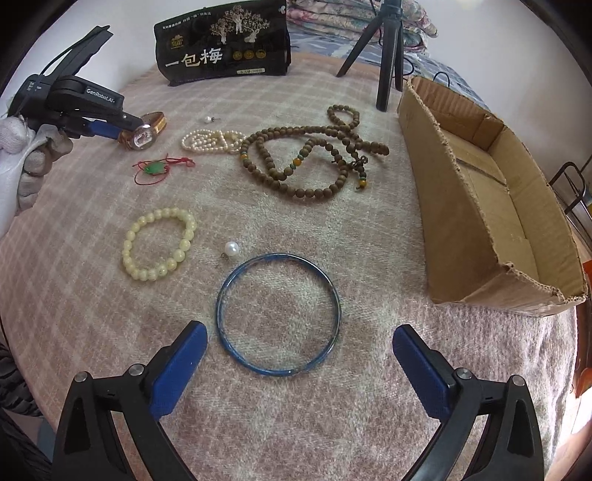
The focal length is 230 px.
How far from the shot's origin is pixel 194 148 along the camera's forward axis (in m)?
0.18

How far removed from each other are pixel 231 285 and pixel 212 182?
0.281 feet

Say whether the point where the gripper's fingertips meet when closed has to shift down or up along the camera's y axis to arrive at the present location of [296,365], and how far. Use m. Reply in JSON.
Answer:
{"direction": "down", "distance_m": 0.020}

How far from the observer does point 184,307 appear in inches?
4.69

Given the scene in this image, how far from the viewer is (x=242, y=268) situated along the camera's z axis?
129mm

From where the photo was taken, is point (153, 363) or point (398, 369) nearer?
point (153, 363)

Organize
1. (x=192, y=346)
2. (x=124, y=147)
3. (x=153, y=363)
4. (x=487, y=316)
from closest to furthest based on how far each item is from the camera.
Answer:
(x=153, y=363) < (x=192, y=346) < (x=487, y=316) < (x=124, y=147)

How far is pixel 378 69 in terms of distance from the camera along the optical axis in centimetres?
34.0

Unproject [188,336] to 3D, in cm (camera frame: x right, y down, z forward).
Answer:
(-4.8, 3.5, 8.8)

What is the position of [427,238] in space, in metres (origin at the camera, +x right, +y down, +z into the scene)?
(0.087, -0.013, 0.135)

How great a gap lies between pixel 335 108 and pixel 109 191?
0.851ft

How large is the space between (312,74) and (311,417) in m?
0.43

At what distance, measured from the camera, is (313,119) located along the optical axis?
20.9 cm

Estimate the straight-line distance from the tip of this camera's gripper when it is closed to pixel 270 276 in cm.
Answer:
3.0

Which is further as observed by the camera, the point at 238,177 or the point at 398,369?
the point at 238,177

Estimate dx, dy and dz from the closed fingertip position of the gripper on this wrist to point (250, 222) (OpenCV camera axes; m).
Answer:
(-0.032, -0.059, 0.016)

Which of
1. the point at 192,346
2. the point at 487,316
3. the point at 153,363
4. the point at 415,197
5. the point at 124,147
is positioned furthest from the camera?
the point at 124,147

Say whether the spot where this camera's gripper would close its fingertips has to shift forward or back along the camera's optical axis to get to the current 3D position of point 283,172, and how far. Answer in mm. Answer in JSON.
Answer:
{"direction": "forward", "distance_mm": 27}

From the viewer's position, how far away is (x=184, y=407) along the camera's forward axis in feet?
0.31

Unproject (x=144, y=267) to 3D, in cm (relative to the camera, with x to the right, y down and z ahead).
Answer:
(-10.4, 0.7, 12.9)

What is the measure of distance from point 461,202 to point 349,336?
93 millimetres

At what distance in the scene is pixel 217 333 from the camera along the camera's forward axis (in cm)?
11.4

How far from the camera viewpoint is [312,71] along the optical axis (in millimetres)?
296

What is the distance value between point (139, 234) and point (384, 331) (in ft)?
0.59

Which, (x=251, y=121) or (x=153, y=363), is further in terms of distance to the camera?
(x=251, y=121)

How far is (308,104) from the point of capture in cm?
22.6
